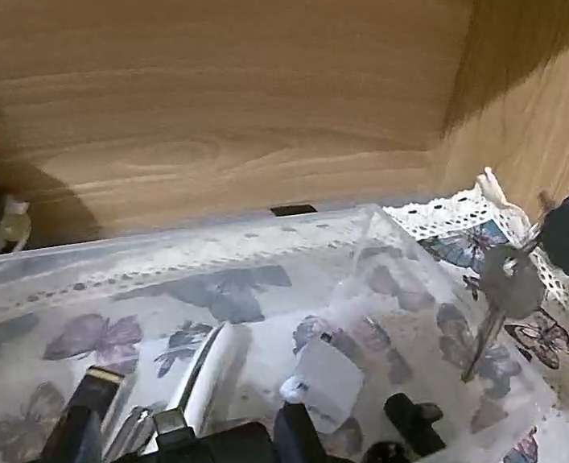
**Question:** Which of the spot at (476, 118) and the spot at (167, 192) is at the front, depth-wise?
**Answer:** The spot at (167, 192)

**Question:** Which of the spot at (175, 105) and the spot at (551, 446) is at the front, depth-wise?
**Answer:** The spot at (551, 446)

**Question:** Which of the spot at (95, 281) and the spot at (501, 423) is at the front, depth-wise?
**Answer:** The spot at (501, 423)

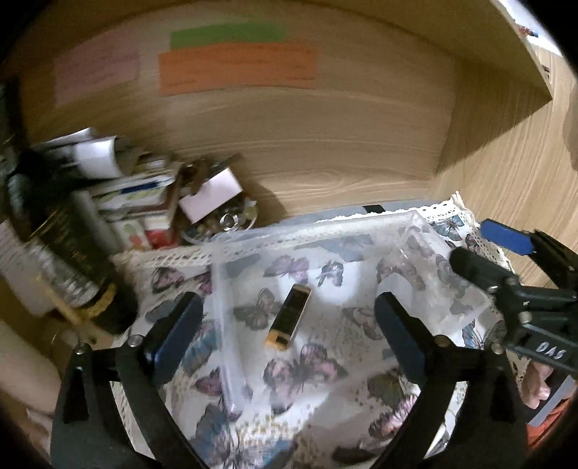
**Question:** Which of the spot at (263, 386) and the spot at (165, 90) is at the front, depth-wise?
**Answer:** The spot at (263, 386)

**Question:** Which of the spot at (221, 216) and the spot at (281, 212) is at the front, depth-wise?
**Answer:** The spot at (221, 216)

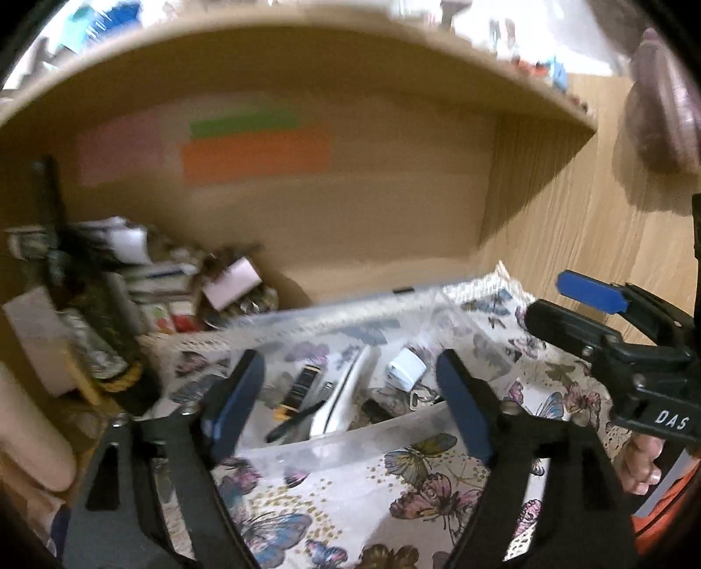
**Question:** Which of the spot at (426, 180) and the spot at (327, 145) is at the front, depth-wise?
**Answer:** The spot at (327, 145)

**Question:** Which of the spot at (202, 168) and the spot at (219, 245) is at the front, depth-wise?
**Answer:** The spot at (202, 168)

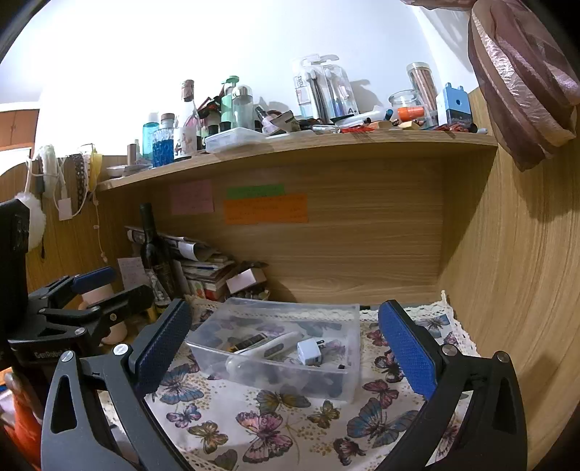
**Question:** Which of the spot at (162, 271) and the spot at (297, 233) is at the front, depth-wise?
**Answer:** The spot at (162, 271)

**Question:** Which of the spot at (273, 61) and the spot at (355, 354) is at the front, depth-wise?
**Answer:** The spot at (355, 354)

